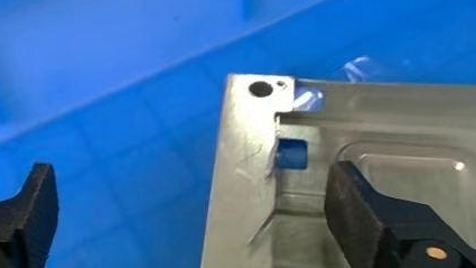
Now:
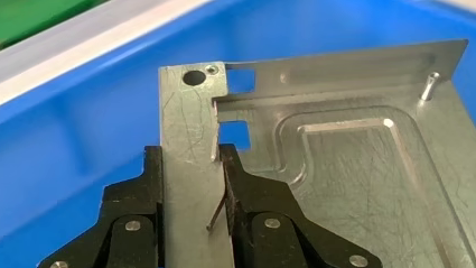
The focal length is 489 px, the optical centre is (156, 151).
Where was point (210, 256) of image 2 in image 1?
moved
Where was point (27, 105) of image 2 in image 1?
out of view
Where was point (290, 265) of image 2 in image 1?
on the gripper
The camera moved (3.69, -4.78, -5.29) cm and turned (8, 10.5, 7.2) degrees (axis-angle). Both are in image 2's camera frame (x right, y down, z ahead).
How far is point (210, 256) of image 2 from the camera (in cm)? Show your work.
In image 1: it moved, so can't triangulate
Depth by eye ≈ 13.5 cm
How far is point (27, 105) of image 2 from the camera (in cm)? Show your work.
In image 1: out of view, so can't triangulate
Depth by eye ≈ 25.4 cm
